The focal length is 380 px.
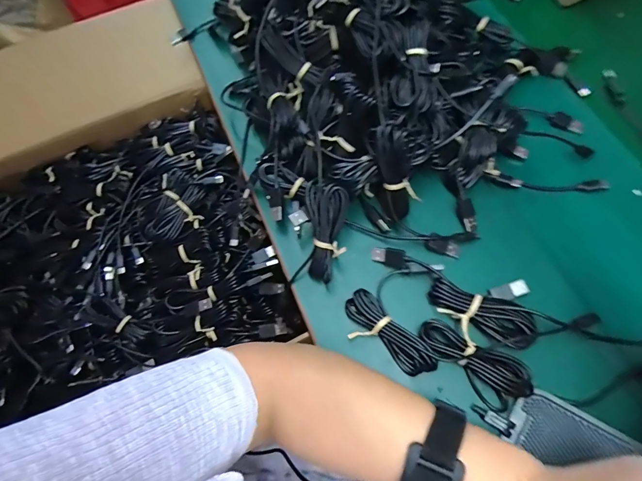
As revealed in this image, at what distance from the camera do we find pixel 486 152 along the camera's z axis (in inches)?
13.20

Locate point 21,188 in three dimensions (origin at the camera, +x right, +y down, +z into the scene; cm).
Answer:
(-42.0, -7.2, 52.9)

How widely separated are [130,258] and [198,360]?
24.6 centimetres

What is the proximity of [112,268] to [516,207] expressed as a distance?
461 mm

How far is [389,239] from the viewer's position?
357 mm

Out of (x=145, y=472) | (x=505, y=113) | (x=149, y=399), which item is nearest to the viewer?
(x=145, y=472)

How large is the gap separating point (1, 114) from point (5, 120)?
0.02 meters

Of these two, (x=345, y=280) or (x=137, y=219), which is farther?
(x=137, y=219)

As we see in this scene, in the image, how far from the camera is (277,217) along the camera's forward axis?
36.0cm

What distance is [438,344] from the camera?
1.010 feet

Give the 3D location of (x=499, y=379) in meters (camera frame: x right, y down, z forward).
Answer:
(0.142, 0.111, 0.301)

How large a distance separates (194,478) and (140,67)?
0.79 metres

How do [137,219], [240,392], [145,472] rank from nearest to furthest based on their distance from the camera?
1. [145,472]
2. [240,392]
3. [137,219]

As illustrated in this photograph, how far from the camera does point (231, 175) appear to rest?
1.593 feet

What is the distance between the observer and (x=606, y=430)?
0.28 meters

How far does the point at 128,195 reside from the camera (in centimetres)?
49.7

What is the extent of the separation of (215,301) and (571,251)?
1.225 feet

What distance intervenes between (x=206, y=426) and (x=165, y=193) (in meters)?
0.32

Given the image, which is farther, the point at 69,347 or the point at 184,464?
the point at 69,347

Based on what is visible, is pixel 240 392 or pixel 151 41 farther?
pixel 151 41

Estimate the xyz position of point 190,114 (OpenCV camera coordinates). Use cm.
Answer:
(-18.1, -17.5, 52.6)

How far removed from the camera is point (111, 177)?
514 millimetres

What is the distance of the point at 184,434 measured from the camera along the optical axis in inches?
8.85
